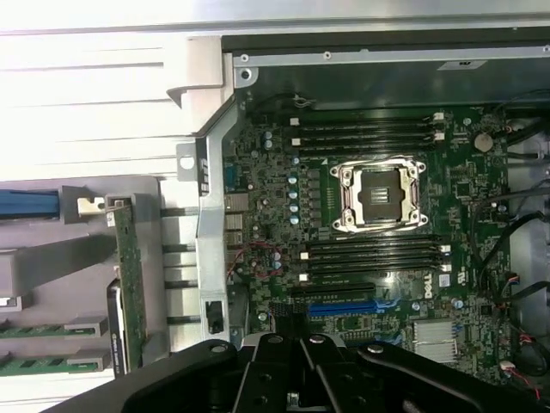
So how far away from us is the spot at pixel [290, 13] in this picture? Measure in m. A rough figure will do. Roughly 0.37 metres.
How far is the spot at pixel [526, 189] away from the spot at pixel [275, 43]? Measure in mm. Roughly 336 millimetres.
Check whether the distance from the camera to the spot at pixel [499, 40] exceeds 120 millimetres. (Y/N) Y.
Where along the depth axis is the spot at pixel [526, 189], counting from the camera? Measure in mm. Roughly 372 millimetres.
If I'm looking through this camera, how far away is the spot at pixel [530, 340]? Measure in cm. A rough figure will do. Roughly 36 centimetres.
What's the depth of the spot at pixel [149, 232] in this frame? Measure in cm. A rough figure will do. Roughly 36 centimetres.
